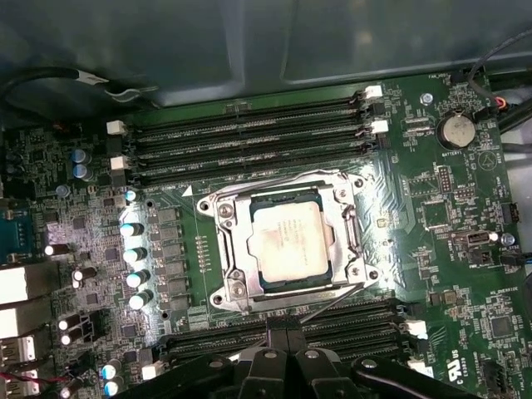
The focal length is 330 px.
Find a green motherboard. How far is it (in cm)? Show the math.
Location: (412, 145)
Edge pixels: (63, 286), (516, 231)
Size in pixels = √((516 - 63)² + (286 - 231)²) = 456 px
Physical size ≈ 27.7 cm
Depth = focal length · physical size / size in pixels = 330 · 27.7 / 456 = 20.0 cm
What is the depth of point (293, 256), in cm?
18.9
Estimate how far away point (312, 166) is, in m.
0.200
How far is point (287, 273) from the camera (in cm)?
18.9
